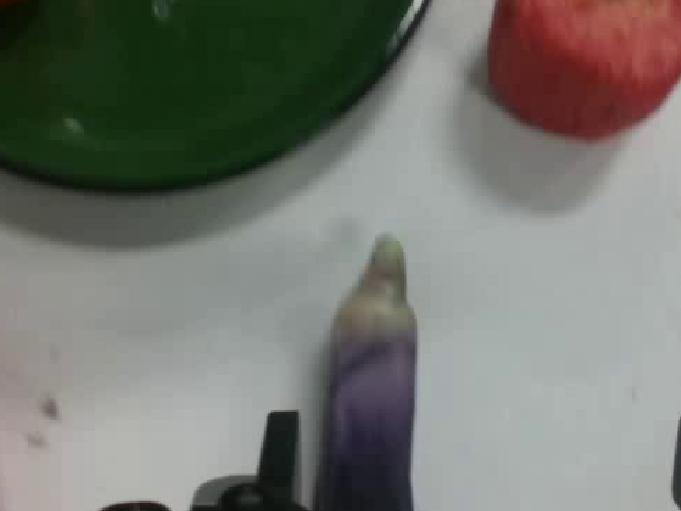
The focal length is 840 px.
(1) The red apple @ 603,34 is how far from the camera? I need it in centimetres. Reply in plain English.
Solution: From the viewpoint of this photo, the red apple @ 603,34 is 26.3 centimetres away.
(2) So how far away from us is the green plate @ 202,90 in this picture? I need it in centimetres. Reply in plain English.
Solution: Along the camera's viewing axis, the green plate @ 202,90 is 31.0 centimetres out.
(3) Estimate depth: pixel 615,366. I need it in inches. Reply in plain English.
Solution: From the viewpoint of this photo, pixel 615,366 is 11.8 inches away.
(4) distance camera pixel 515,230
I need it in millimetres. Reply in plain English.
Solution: Pixel 515,230 is at a depth of 308 millimetres.
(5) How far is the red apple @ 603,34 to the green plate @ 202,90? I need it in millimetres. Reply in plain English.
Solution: The segment joining the red apple @ 603,34 and the green plate @ 202,90 has a length of 139 millimetres.
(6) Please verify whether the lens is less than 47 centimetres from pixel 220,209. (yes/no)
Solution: Yes.
